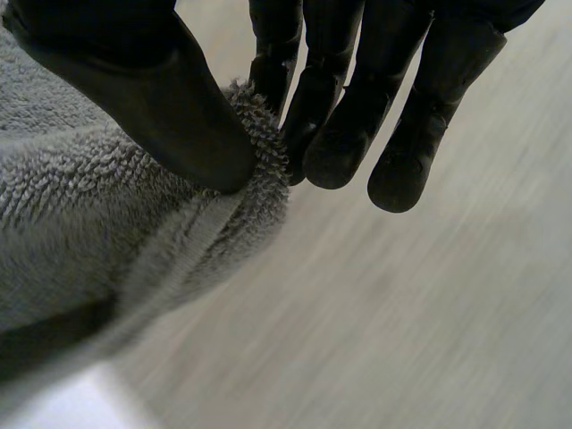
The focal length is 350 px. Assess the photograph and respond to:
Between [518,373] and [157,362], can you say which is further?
[157,362]

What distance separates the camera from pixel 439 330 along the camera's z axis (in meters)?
0.469

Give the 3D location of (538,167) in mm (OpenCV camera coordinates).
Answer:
(364, -63, 496)

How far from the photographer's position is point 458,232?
500 mm

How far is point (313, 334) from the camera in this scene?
51.2 cm

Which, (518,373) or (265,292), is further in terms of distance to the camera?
(265,292)

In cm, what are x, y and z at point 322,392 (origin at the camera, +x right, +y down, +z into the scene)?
(5.4, 25.1, 48.6)

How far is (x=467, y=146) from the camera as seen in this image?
1.750ft

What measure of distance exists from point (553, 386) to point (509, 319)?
83 millimetres

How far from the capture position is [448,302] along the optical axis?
1.564 ft

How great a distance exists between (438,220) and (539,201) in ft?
0.440

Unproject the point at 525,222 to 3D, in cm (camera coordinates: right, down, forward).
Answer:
(33.4, 1.6, 47.9)

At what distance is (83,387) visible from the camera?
1.630 feet

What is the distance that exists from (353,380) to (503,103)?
471 mm

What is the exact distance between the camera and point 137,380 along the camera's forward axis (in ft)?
1.852

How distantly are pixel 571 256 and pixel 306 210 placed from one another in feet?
1.193

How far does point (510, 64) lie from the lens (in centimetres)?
55.3

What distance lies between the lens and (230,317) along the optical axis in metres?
0.554

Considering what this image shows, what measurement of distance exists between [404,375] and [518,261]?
0.217 m

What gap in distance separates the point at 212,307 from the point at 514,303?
17.01 inches
